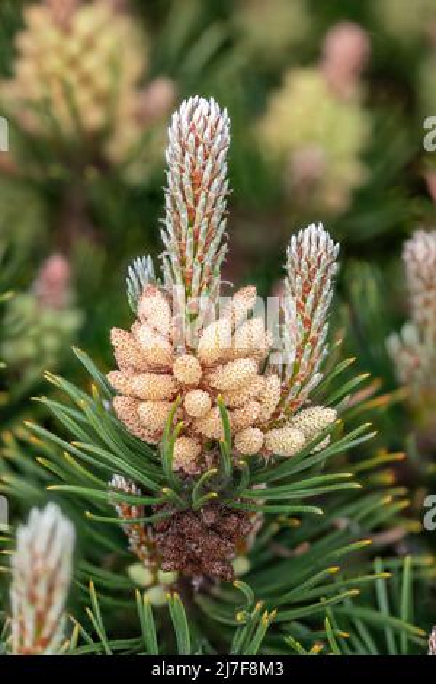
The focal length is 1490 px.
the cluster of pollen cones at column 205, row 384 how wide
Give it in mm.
Around 43 mm.
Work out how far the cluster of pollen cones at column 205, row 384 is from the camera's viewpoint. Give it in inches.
Around 11.3 in.
